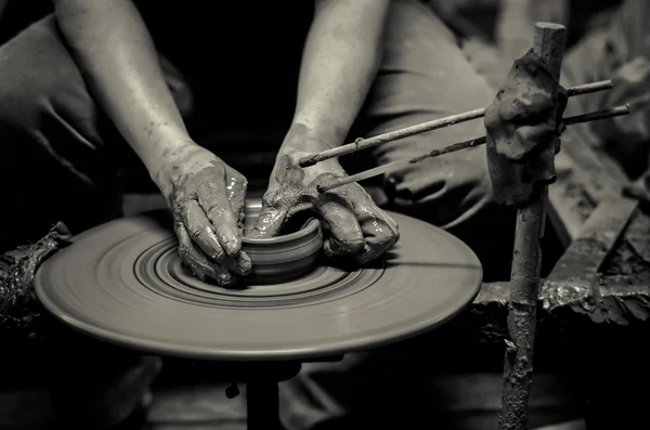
[request] How far is the spinning wheel head at (252, 316) from the small clay pot at (282, 249), in mm?
[reply] About 78 mm
[request] please estimate depth for the spot at pixel (488, 207)
[mm]
[reply] About 1243 mm
[request] is the wooden stick tool at (428, 128) nearer to camera compared to the spot at pixel (35, 349)
[reply] Yes
[request] How much distance separates the camera from the spinning wheel head, in mm?
[reply] About 969 mm
[request] Under 700 mm from the camera, the small clay pot?
[reply] No
[request] Between the spot at pixel (348, 343) and the spot at pixel (70, 180), which is at greater depth?
[reply] The spot at pixel (70, 180)
